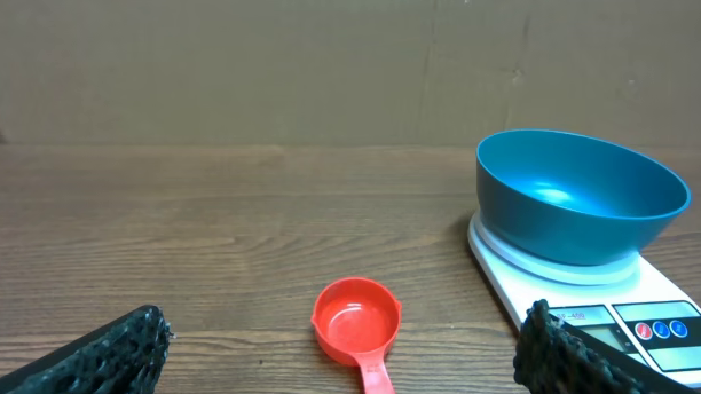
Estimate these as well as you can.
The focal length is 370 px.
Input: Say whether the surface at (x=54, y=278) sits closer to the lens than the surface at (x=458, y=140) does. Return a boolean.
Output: true
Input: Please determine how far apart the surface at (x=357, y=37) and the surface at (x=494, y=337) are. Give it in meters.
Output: roughly 0.433 metres
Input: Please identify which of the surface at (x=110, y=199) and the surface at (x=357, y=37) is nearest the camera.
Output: the surface at (x=110, y=199)
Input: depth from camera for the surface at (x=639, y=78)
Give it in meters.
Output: roughly 0.595 metres
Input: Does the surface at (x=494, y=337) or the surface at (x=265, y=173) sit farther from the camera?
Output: the surface at (x=265, y=173)
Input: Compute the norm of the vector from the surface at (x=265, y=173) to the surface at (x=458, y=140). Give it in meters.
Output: roughly 0.326 metres
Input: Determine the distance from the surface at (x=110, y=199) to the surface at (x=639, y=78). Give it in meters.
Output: roughly 0.798 metres
